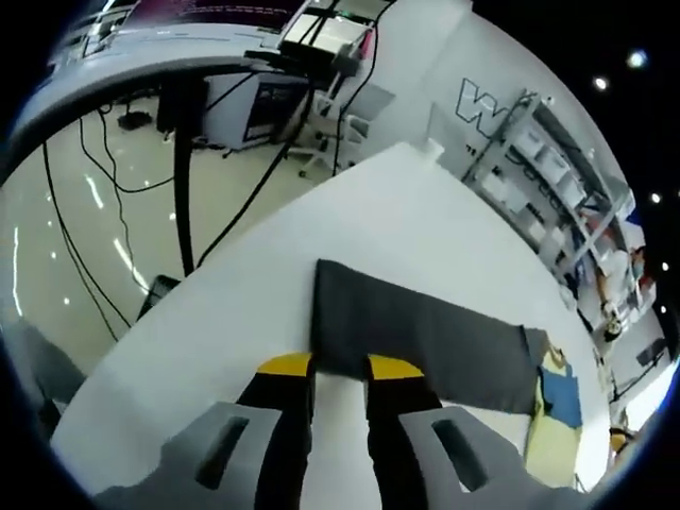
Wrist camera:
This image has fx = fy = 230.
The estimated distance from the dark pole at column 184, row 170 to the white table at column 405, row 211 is 16 inches.
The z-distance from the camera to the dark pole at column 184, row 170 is 13 inches.
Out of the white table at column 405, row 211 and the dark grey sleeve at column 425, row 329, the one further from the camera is the white table.
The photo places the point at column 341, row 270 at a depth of 7 inches.
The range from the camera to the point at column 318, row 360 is 5 inches.
